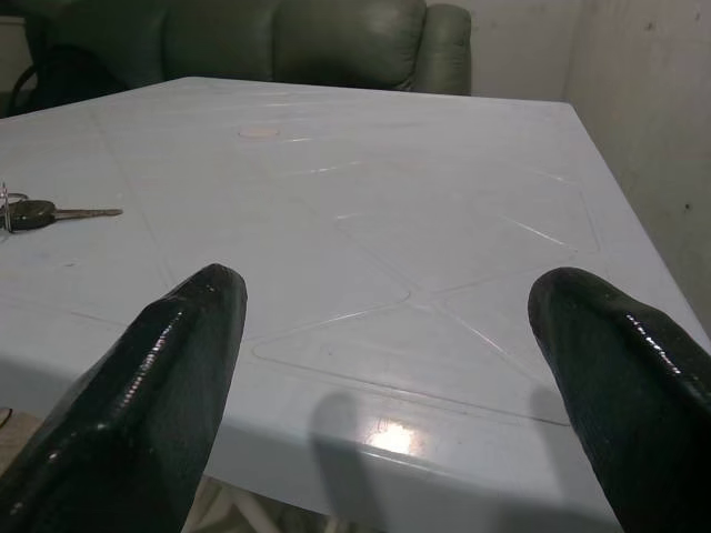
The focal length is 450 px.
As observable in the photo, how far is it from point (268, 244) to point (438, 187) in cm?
17.8

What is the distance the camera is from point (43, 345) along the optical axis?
22.0 cm

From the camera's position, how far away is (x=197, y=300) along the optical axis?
0.078 m

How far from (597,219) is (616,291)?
11.92 inches

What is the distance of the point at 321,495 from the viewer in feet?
0.597

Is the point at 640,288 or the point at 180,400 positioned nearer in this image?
the point at 180,400

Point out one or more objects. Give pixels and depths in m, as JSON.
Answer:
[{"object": "black-headed key", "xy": [43, 211], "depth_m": 0.328}]

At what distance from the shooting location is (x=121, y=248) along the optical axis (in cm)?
30.1

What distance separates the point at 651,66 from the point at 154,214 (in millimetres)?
871

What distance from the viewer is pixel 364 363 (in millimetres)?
205

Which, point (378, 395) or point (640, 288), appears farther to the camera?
point (640, 288)

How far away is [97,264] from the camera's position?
0.926ft

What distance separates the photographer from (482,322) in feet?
0.760

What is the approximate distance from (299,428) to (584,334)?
0.127 metres

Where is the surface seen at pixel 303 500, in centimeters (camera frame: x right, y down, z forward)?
(-2.2, 10.1, 18.6)

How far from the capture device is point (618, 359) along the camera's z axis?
2.85 inches

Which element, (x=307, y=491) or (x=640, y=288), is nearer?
(x=307, y=491)

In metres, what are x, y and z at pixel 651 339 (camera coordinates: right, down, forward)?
(0.045, 0.012, 0.068)
